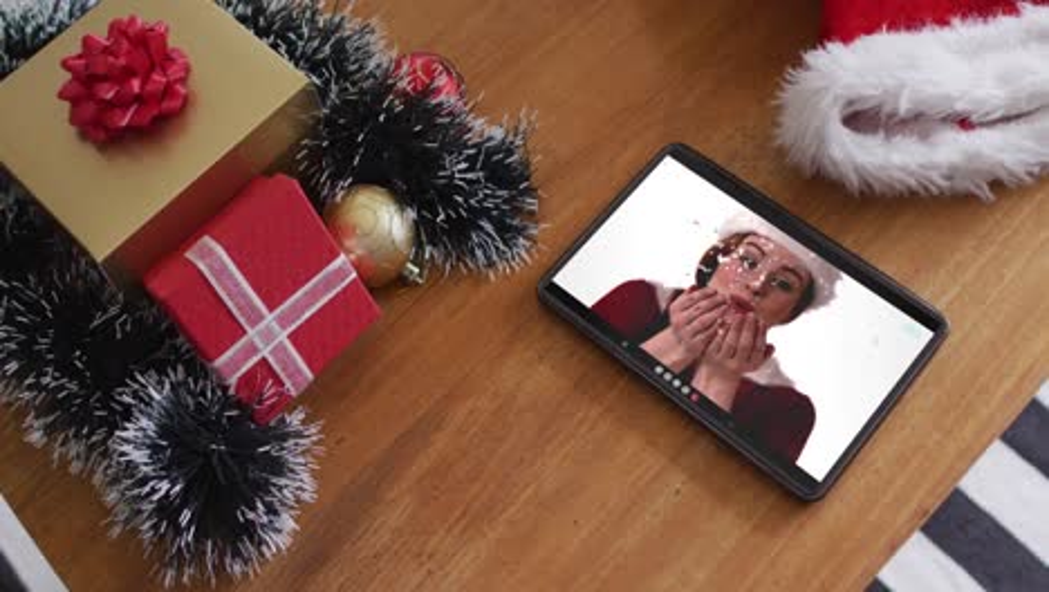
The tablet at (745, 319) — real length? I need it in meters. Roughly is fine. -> ~0.23 m
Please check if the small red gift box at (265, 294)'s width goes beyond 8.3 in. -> No
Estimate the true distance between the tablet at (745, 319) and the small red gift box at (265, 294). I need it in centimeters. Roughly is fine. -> ~31 cm
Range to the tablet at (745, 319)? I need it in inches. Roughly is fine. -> ~40 in
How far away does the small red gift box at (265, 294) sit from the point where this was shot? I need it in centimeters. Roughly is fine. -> ~98 cm
